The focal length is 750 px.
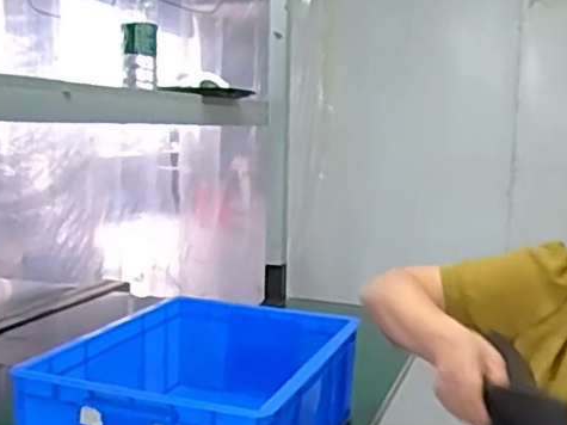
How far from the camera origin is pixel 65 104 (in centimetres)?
102.2

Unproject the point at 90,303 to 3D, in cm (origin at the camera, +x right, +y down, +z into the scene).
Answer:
(-58.1, 27.5, 223.0)

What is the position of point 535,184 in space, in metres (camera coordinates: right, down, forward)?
(0.933, -0.103, 2.789)

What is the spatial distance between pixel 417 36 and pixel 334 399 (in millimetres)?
1984

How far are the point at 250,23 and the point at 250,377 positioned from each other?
1.84 metres

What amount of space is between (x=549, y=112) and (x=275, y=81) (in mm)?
1350

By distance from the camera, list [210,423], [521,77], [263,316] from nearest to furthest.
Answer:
1. [210,423]
2. [263,316]
3. [521,77]

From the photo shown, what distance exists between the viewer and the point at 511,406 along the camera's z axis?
2.490ft

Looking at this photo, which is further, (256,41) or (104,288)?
(256,41)

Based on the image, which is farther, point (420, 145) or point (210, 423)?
point (420, 145)

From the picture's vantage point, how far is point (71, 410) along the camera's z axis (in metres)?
0.84

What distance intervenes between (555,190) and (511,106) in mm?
354

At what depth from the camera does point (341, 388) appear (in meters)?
1.05

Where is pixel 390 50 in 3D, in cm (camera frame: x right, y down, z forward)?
(39.7, -59.8, 279.5)

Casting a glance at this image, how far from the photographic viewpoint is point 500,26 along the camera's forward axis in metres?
2.60

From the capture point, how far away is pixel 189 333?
120.1 cm

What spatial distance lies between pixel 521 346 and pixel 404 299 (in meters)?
0.22

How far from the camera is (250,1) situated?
271.5 centimetres

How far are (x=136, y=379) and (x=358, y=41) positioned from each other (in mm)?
1975

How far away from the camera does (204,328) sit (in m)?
1.20

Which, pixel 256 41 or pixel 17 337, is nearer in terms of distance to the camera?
pixel 17 337

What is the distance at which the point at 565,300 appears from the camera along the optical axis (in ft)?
3.44

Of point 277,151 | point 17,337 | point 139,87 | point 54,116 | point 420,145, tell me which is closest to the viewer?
point 54,116
